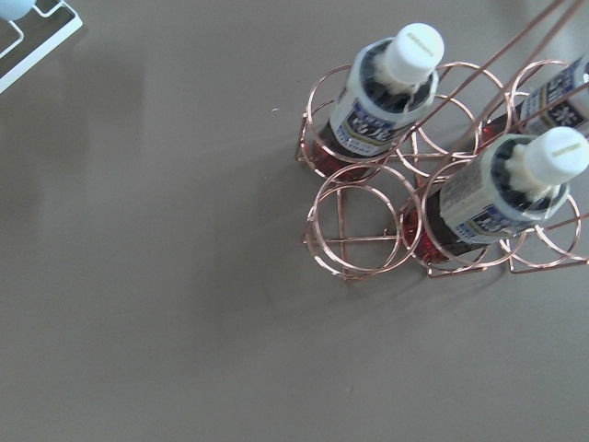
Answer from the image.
Query: Compared to point (571,161), how much farther from the lens is point (198,162)?
A. 8.2 inches
B. 14.6 inches
Result: A. 8.2 inches
Query: How far is point (194,89) from me, looking through this camera?
A. 18.4 inches
B. 33.1 inches
C. 59.6 inches
D. 107.2 inches
Result: A. 18.4 inches
Query: Find the depth of point (546,277).
A. 17.8 inches
B. 38.8 inches
Result: A. 17.8 inches
Query: what is distance of point (500,419) to the camera
A. 48.6 inches
B. 83.4 inches
C. 28.3 inches
D. 16.5 inches
Result: D. 16.5 inches
